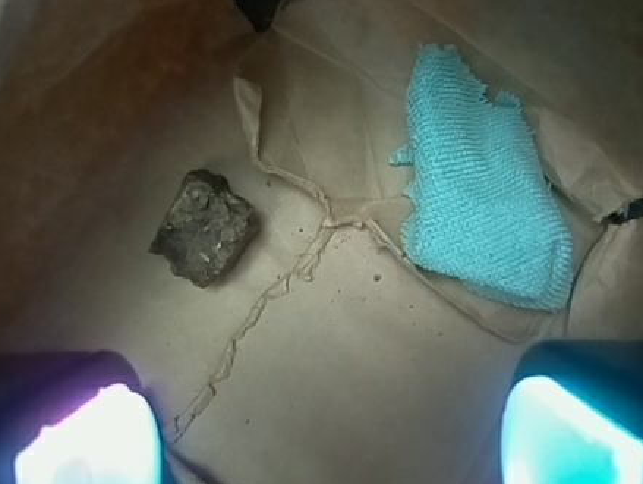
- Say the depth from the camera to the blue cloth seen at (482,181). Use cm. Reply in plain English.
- The range from the camera to the blue cloth seen at (482,181) is 16 centimetres.
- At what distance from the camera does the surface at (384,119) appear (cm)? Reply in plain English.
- The distance between the lens and the surface at (384,119) is 20 centimetres.
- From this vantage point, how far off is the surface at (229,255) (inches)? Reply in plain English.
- The surface at (229,255) lies at roughly 7 inches from the camera.
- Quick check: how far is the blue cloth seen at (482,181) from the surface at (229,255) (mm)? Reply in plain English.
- Taking depth into account, the blue cloth seen at (482,181) and the surface at (229,255) are 91 millimetres apart.
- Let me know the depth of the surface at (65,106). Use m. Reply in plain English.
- Along the camera's viewing axis, the surface at (65,106) is 0.15 metres out.
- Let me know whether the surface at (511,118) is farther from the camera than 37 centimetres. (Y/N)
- N
